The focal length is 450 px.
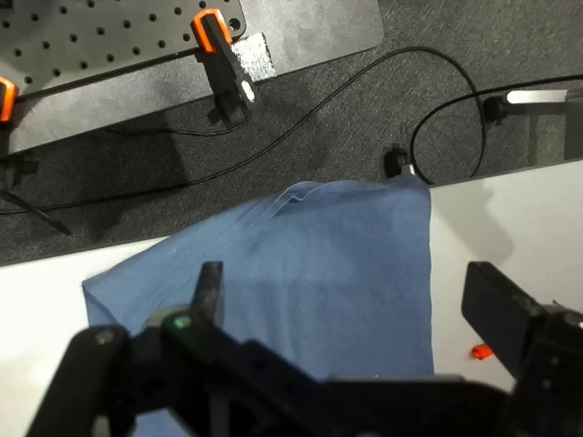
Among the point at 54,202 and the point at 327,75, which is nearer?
the point at 54,202

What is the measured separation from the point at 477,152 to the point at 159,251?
1.311 meters

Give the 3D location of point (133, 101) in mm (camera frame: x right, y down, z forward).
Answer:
(-164, -121, 450)

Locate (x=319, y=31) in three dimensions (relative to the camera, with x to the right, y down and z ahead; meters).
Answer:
(0.029, -0.201, 0.481)

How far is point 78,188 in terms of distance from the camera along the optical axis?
121.7cm

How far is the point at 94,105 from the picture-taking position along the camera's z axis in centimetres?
44.0

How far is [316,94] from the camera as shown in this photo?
1.376 metres

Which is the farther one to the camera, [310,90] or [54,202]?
[310,90]

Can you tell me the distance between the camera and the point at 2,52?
15.71 inches

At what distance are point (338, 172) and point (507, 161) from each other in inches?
23.37

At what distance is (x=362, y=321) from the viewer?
597 mm

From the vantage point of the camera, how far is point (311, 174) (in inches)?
55.11

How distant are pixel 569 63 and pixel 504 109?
36.3 cm

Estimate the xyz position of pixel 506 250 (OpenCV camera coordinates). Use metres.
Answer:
(0.279, 0.042, 0.609)

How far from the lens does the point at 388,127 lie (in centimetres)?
144.5

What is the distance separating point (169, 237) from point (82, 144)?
871 mm

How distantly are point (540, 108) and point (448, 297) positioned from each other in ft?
3.574

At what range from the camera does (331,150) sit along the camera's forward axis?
140.5 cm

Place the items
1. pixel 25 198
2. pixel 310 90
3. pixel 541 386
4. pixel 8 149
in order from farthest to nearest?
pixel 310 90 → pixel 25 198 → pixel 8 149 → pixel 541 386

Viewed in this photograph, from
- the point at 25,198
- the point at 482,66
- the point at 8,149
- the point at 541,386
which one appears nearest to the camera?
the point at 541,386

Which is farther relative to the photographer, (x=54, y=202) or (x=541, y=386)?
(x=54, y=202)

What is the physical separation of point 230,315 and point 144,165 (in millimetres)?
852

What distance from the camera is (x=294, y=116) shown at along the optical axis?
4.486 ft
